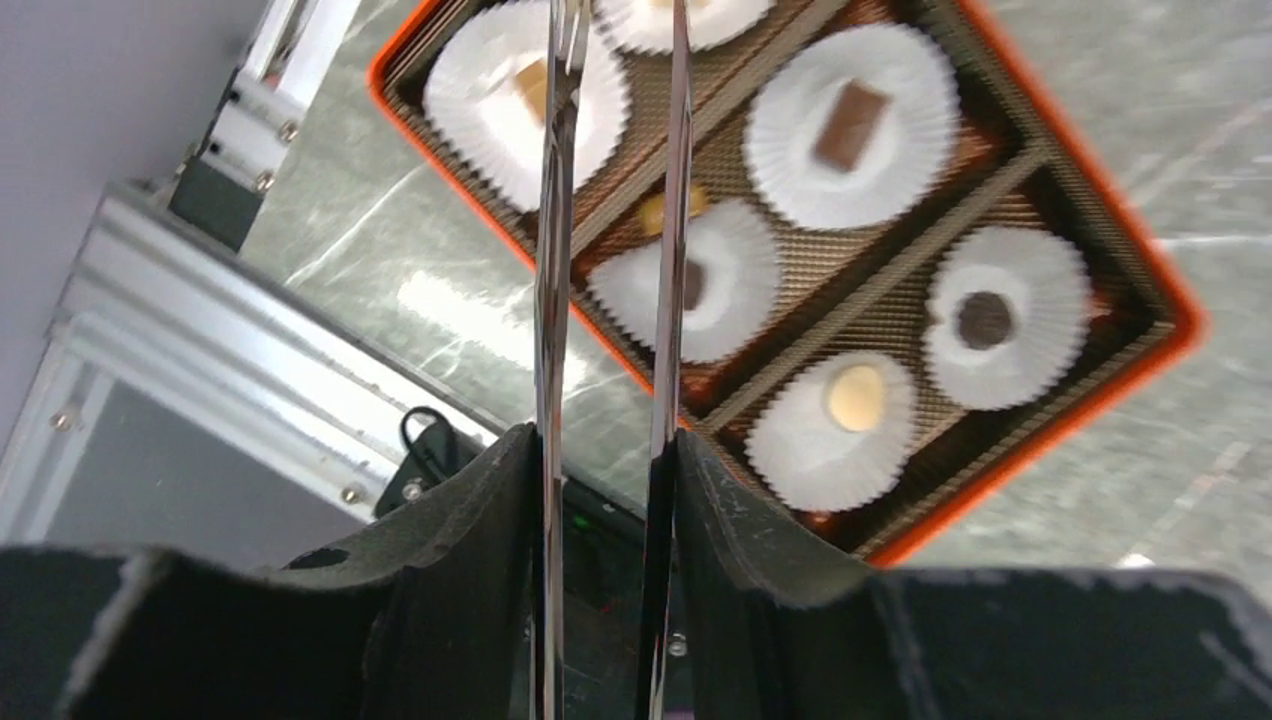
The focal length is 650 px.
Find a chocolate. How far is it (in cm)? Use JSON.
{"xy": [858, 108], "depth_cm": 28.8}
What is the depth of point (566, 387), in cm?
35.1
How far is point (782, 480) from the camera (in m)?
0.336
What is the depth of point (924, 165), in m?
0.291
